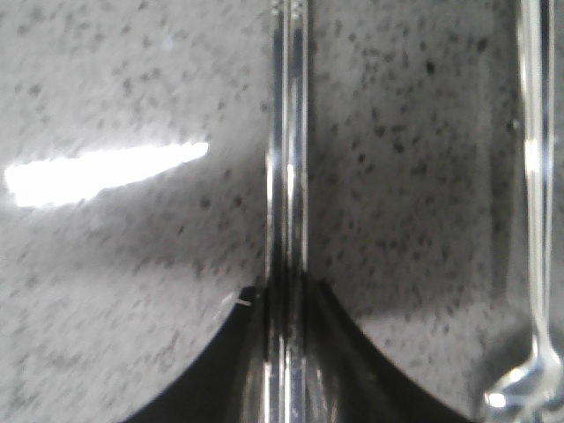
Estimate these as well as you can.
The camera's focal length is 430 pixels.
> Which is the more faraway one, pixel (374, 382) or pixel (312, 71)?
pixel (312, 71)
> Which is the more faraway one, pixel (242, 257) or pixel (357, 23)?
pixel (242, 257)
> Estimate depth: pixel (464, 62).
107 millimetres
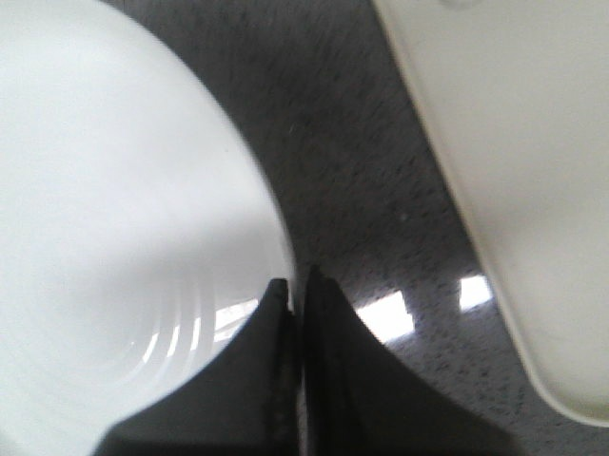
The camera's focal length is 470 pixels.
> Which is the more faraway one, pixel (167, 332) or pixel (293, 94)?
pixel (293, 94)
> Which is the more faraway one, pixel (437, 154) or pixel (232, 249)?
pixel (437, 154)
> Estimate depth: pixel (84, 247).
156 millimetres
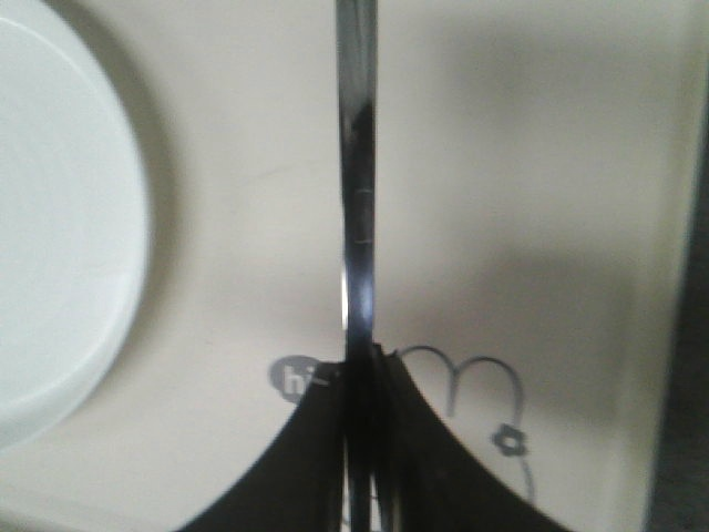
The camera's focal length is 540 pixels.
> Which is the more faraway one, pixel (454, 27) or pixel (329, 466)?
pixel (454, 27)
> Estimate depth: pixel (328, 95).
193 millimetres
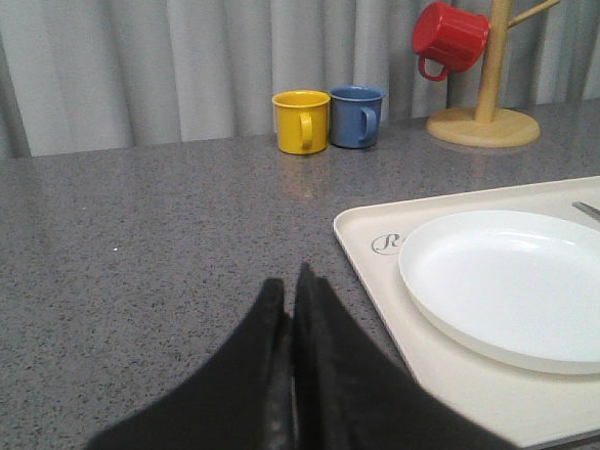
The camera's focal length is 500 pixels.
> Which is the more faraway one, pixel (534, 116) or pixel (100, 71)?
pixel (534, 116)
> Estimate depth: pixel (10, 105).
663 millimetres
